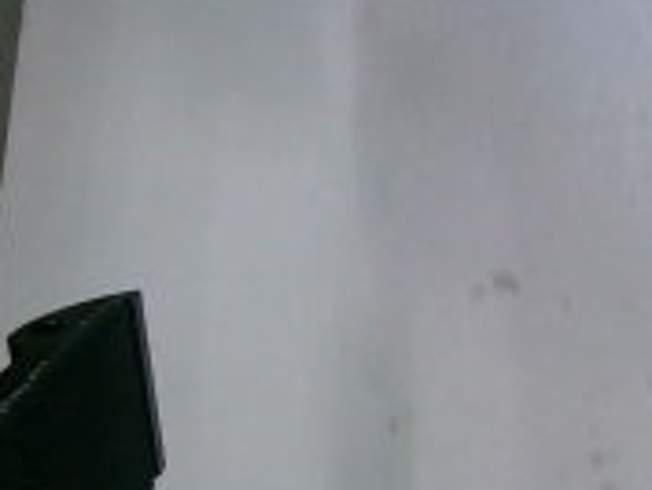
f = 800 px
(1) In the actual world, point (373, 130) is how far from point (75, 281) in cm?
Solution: A straight line from point (373, 130) to point (75, 281) would be 11.2 centimetres long.
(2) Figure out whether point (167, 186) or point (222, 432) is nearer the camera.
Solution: Between point (222, 432) and point (167, 186), the one that comes first in depth is point (222, 432).
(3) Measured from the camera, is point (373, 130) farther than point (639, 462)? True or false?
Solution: true
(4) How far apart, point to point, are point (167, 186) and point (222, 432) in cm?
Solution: Point (167, 186) and point (222, 432) sit about 8.8 centimetres from each other.
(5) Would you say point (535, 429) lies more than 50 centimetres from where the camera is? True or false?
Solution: false
